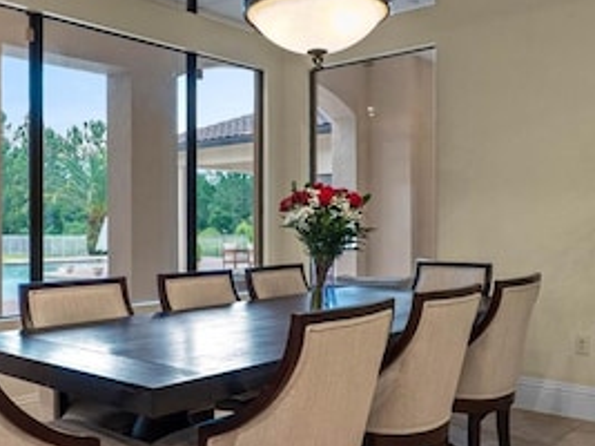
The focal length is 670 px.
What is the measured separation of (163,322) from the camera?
296cm

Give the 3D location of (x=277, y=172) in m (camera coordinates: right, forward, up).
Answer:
(-0.18, 5.88, 0.44)

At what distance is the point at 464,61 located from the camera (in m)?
4.81

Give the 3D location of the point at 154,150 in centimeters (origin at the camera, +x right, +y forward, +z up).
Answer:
(-111, 519, 56)

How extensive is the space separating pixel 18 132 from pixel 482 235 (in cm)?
315

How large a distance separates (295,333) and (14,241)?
2.88 m

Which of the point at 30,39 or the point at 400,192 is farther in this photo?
the point at 400,192

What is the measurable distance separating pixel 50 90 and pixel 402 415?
123 inches

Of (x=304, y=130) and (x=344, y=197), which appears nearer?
(x=344, y=197)

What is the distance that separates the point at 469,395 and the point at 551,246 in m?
1.71

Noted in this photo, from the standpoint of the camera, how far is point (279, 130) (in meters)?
5.91

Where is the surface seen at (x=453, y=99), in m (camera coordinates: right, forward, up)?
(1.11, 4.87, 0.89)

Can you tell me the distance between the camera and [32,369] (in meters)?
2.12

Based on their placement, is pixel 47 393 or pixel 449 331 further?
pixel 47 393

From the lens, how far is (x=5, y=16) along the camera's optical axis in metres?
4.08

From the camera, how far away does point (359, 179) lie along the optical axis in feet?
18.7

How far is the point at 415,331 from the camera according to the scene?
250 centimetres

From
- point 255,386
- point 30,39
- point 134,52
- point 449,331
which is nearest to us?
point 255,386

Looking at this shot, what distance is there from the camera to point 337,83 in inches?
229

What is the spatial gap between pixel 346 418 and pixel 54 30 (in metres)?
3.43

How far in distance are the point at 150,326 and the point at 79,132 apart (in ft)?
7.26

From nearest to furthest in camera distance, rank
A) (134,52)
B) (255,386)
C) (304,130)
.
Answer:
1. (255,386)
2. (134,52)
3. (304,130)

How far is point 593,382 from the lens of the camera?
14.0 ft
